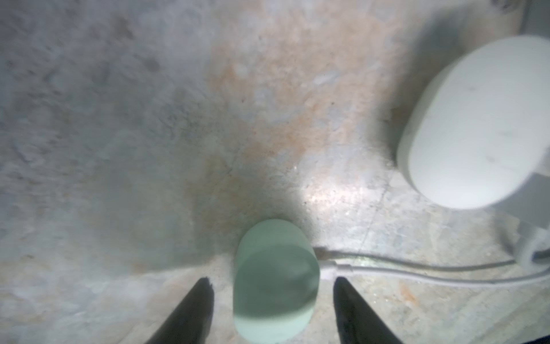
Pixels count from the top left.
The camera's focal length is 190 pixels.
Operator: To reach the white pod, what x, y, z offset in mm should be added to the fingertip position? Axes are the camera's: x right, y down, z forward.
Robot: (71, -67, -29)
